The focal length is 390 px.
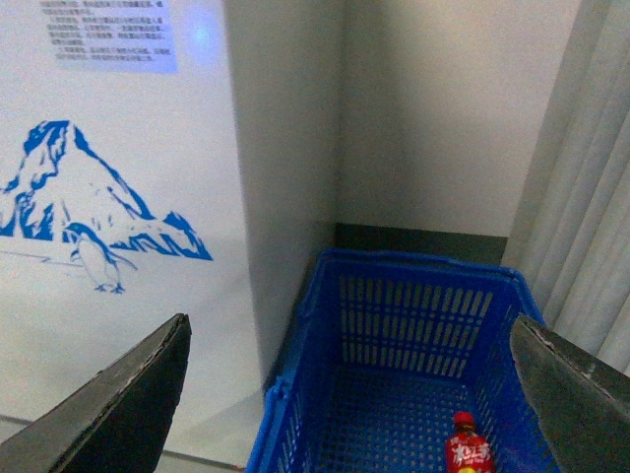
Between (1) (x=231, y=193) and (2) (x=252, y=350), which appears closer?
(1) (x=231, y=193)

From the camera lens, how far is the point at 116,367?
78 millimetres

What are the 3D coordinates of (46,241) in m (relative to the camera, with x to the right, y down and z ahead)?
(-0.255, 0.001, 0.369)

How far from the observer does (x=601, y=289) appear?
1.654 feet

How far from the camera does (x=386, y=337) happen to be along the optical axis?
726mm

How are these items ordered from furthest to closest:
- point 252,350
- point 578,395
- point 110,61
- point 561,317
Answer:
point 561,317, point 252,350, point 110,61, point 578,395

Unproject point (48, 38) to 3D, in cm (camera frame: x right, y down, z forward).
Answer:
(-18.3, -13.9, 26.7)

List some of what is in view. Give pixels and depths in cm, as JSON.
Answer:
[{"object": "small drink bottle", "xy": [472, 452], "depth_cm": 58.5}, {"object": "slotted plastic basket", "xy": [413, 315], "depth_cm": 68.9}]

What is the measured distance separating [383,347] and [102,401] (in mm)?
714

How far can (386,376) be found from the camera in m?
0.75

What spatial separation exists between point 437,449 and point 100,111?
667 mm

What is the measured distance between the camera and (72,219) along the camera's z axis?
13.77 inches

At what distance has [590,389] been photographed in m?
0.07

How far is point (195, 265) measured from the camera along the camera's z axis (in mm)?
360

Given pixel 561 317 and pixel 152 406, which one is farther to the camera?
pixel 561 317

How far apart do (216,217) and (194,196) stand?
0.02 metres

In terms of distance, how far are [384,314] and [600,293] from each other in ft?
1.05

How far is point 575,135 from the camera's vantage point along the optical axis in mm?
575
